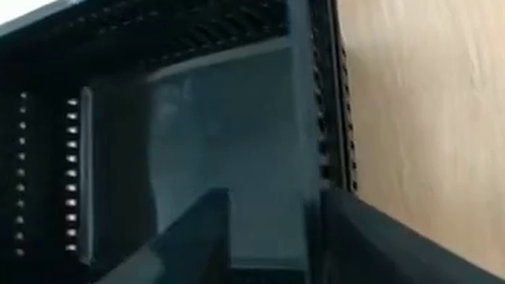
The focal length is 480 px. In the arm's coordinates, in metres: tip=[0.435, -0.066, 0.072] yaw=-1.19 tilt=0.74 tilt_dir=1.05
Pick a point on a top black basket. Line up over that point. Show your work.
Top black basket: at (142, 157)
Spot straight below the gripper: (366, 221)
Error right in the picture ~ -0.100 m
Error up in the picture ~ 0.030 m
Picture right, in the arm's axes = (cos(yaw), sin(yaw)) = (cos(-1.19), sin(-1.19)) = (0.372, -0.928)
Picture up, in the arm's axes = (-sin(yaw), cos(yaw)) = (0.928, 0.372)
Move = error right * picture right + error up * picture up = -0.100 * (0.372, -0.928) + 0.030 * (0.928, 0.372) = (-0.009, 0.104) m
Target = tip + move = (0.435, -0.066) + (-0.009, 0.104) = (0.426, 0.038) m
Length of the move = sqrt((-0.009)**2 + 0.104**2) = 0.104 m
Lined up before the move (within 0.02 m)? 0.104 >= 0.02, so no
